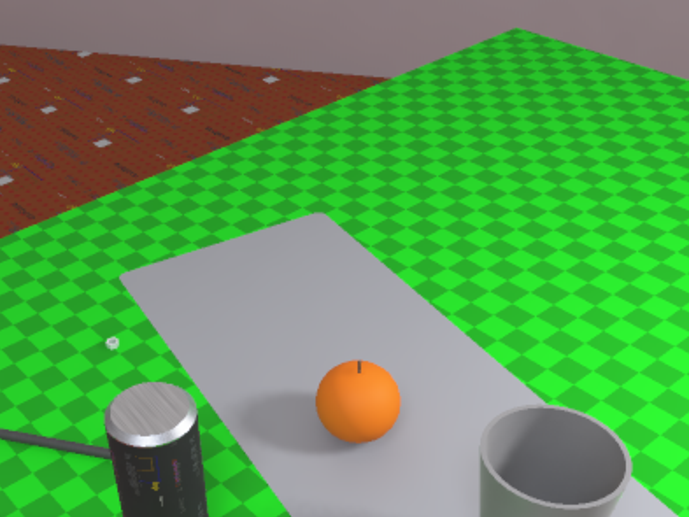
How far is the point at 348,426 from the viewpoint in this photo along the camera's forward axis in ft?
2.085

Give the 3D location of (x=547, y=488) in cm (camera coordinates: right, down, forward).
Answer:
(12.5, 14.3, 57.1)

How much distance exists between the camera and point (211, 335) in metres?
0.768

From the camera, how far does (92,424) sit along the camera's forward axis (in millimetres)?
673

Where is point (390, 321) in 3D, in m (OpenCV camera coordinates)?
(0.039, 0.055, 0.789)

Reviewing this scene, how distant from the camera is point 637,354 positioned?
29.94 inches

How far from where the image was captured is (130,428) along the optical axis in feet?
1.588

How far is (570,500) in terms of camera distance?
0.564m

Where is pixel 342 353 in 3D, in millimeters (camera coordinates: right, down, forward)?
(-1, 78, 752)

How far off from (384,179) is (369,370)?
1.263 ft

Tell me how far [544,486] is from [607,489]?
0.049m

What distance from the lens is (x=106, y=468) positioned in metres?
0.635

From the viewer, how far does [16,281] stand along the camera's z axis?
0.830 meters

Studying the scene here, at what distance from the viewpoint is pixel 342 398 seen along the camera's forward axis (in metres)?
0.635
